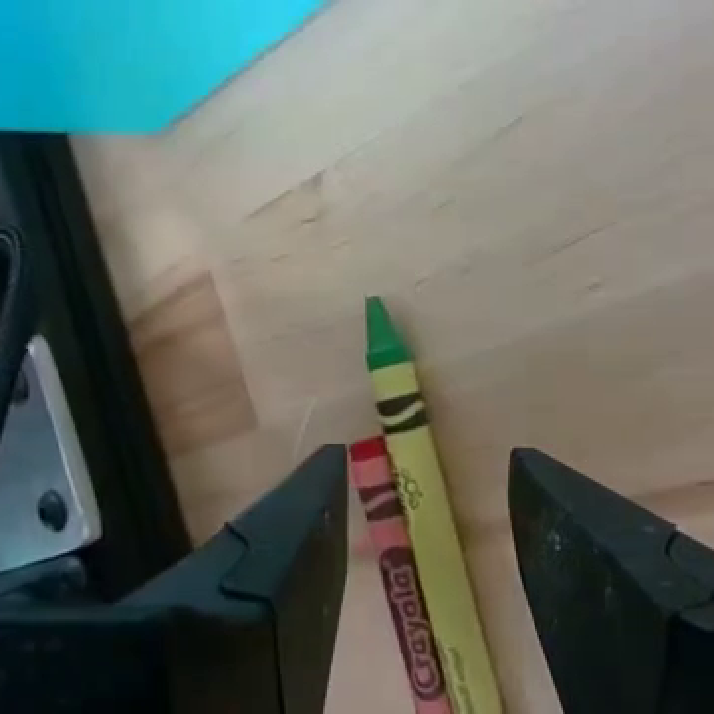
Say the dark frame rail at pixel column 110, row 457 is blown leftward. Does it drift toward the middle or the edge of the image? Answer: the edge
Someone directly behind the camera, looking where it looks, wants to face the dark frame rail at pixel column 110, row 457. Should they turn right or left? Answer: left
